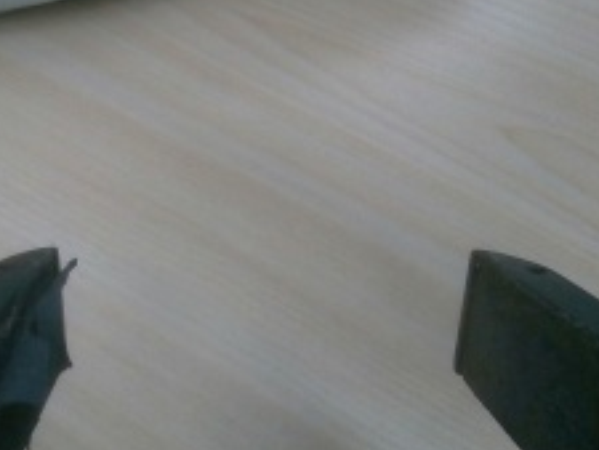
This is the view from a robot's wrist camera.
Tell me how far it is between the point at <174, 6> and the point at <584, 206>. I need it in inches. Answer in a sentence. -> distance from the point at <174, 6> to the point at <584, 206> is roughly 6.1 in
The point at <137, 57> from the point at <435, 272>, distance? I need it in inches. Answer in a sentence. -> The actual distance between the point at <137, 57> and the point at <435, 272> is close to 4.8 in.
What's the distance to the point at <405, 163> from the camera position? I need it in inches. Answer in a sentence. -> The point at <405, 163> has a depth from the camera of 7.5 in.
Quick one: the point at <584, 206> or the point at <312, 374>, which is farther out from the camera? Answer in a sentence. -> Of the point at <312, 374> and the point at <584, 206>, the one farther from the camera is the point at <584, 206>.
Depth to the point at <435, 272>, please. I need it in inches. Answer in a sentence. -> The camera is separated from the point at <435, 272> by 6.8 in.
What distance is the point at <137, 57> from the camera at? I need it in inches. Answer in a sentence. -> Relative to the camera, the point at <137, 57> sits at a depth of 7.8 in.
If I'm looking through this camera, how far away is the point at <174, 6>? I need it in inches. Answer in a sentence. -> The point at <174, 6> lies at roughly 8.4 in from the camera.
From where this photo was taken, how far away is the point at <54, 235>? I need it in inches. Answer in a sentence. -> In camera coordinates, the point at <54, 235> has a depth of 6.2 in.
